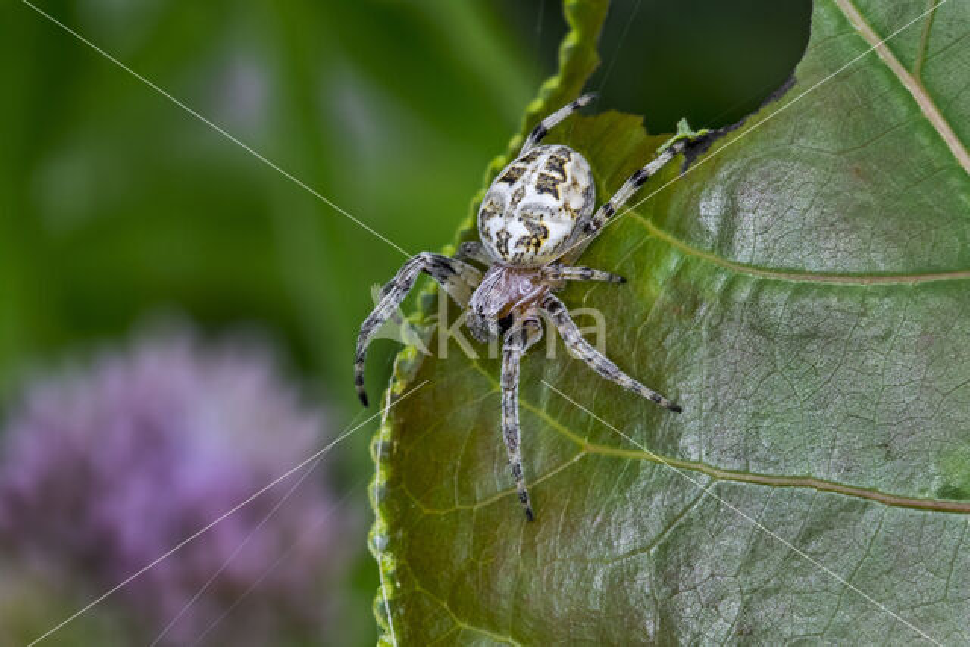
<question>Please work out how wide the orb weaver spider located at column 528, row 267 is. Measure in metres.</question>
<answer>approx. 0.017 metres</answer>
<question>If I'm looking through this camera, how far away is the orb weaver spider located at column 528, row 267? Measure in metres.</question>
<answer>approx. 0.084 metres</answer>
